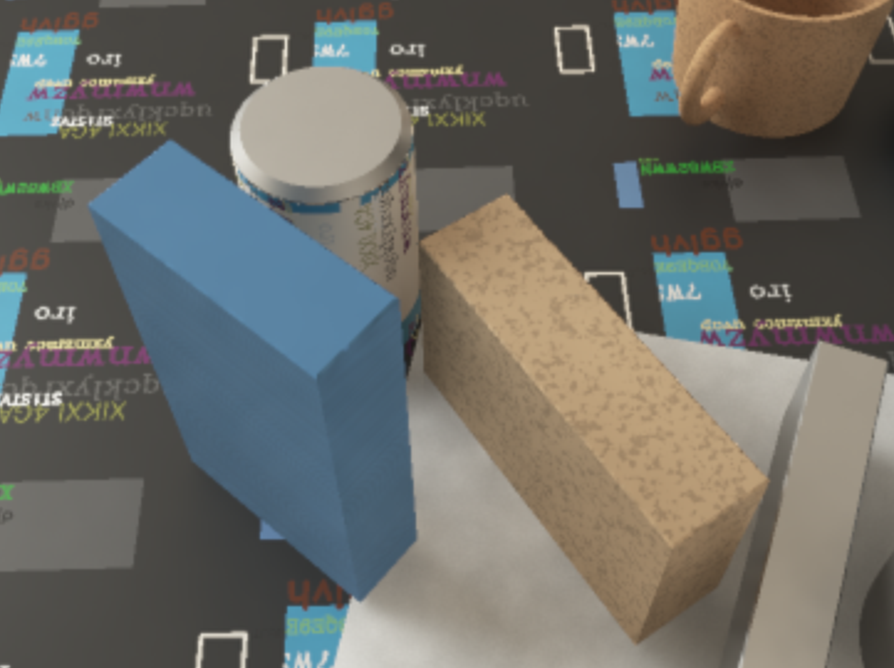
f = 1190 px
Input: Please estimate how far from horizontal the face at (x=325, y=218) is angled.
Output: 90 deg
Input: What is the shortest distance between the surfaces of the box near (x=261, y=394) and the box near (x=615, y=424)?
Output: 4.3 centimeters
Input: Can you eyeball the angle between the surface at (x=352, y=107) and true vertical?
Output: 90 deg
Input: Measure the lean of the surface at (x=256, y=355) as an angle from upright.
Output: 0 deg
